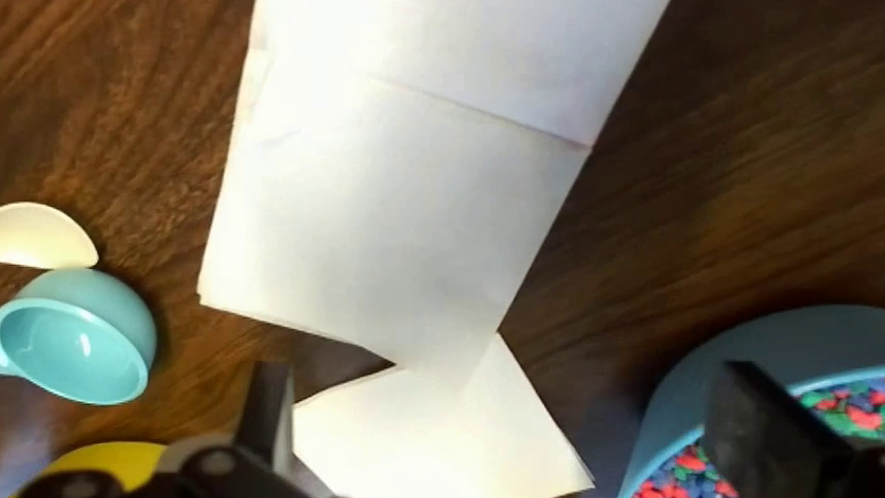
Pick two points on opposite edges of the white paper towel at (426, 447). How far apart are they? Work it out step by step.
Actual span: about 12.2 cm
Opposite edges: (322, 481), (546, 410)
Apparent span = sqrt((546 - 322)^2 + (481 - 410)^2) = 235 px
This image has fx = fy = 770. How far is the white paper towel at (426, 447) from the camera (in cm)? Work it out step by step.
Depth = focal length * actual span / apparent span = 770 * 12.2 / 235 = 40.0 cm
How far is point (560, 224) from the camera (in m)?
0.289
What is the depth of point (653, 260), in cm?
29.7
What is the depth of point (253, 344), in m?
0.341
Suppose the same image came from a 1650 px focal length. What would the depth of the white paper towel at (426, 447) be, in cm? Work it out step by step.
Depth = focal length * actual span / apparent span = 1650 * 12.2 / 235 = 85.7 cm
